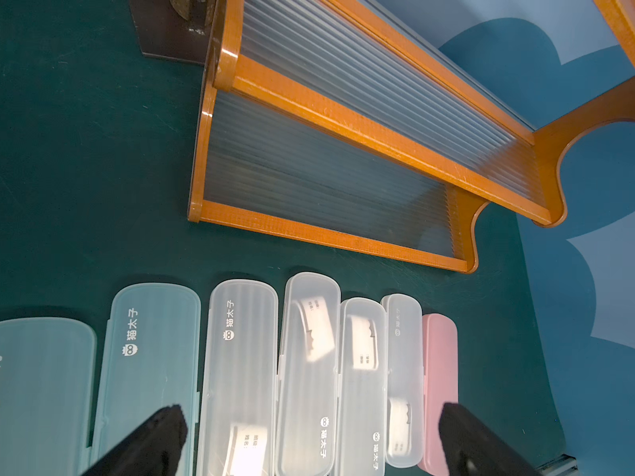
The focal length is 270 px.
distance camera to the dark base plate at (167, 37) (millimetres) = 321
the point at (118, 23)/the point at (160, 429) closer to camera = point at (160, 429)
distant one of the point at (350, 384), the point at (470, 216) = point at (470, 216)
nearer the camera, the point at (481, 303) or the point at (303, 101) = point at (303, 101)
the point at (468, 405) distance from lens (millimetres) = 437
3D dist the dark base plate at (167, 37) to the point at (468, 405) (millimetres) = 657
